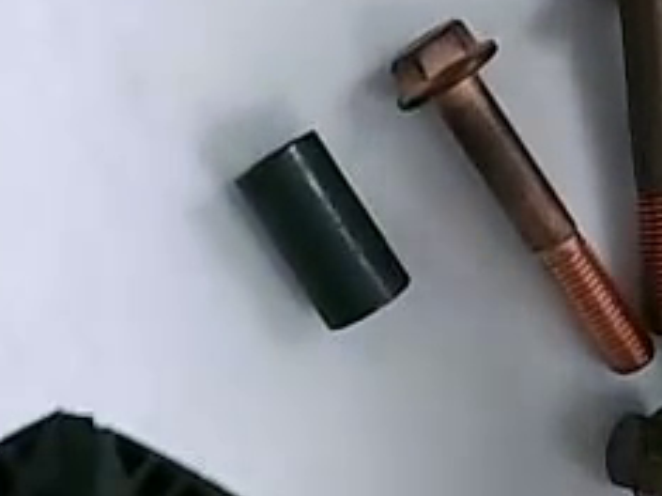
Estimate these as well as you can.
Does a 0.04 meters opening suffice to grasp the lone sleeve across its width? Reply YES or NO.

YES

Need to know how long the lone sleeve is before moving on. Answer in meters.

About 0.034 meters.

